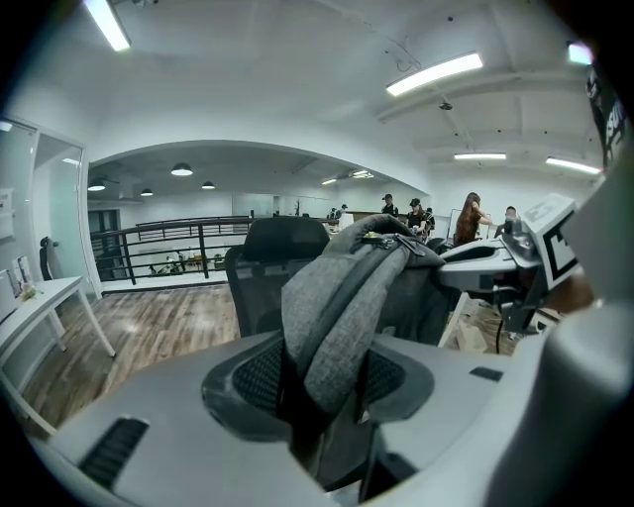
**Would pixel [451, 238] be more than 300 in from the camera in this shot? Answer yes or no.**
no

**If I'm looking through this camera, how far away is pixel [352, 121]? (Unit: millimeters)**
roughly 2405 mm

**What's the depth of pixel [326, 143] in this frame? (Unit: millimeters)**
roughly 2327 mm

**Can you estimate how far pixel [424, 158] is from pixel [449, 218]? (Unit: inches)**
roughly 81.6 in

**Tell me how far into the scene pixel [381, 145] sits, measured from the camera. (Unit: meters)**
roughly 2.874 m

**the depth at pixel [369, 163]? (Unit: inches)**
roughly 111.8 in

